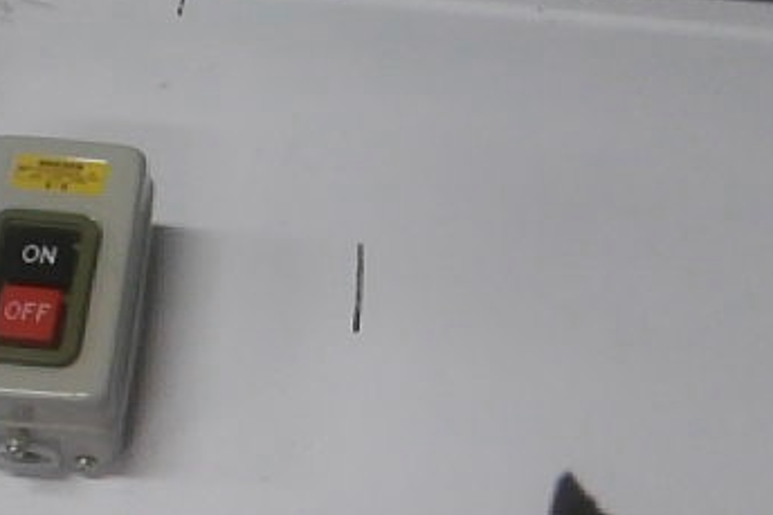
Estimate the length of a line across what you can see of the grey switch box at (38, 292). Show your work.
Actual size ≈ 10.5 cm
Opposite edges: (14, 470), (59, 141)
Apparent size = sqrt((59 - 14)^2 + (470 - 141)^2) = 332 px
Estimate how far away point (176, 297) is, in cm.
38.7
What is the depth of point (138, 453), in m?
0.36
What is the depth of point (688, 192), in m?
0.42
